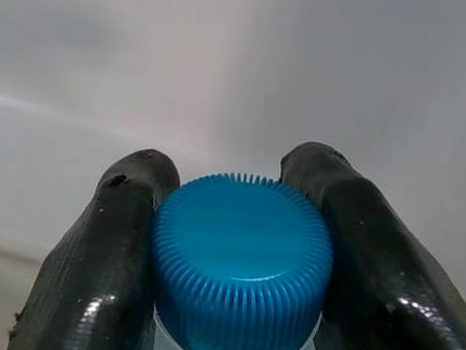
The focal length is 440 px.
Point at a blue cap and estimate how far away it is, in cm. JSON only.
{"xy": [243, 244], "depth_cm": 6.8}
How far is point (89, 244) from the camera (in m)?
0.064
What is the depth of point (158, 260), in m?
0.067
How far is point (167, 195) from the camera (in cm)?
7.8
